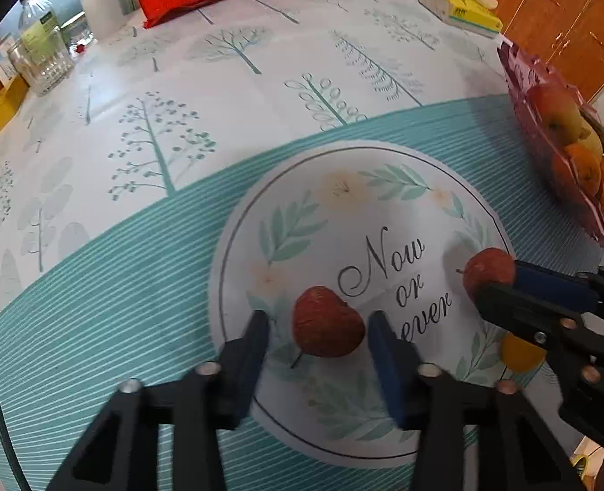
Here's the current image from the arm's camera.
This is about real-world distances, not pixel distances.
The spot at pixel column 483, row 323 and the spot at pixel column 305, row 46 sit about 0.28 meters from each other.
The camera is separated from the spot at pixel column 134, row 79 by 0.20 meters.
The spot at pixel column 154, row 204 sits 0.15 meters from the camera.
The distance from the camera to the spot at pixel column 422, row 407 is 0.06 meters.
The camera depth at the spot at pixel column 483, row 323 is 0.13 meters.
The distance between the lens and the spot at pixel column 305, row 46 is 0.22 meters.
